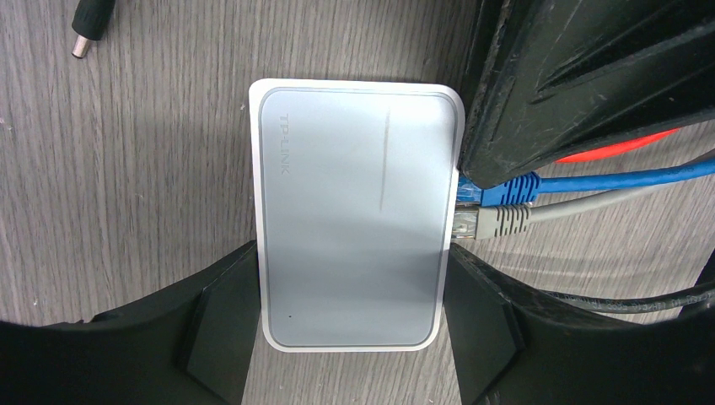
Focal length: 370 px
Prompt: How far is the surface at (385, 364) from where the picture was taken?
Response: 0.181 m.

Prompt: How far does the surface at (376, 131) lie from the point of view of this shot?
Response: It's roughly 0.118 m from the lens.

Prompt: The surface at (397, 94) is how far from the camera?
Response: Looks like 0.114 m.

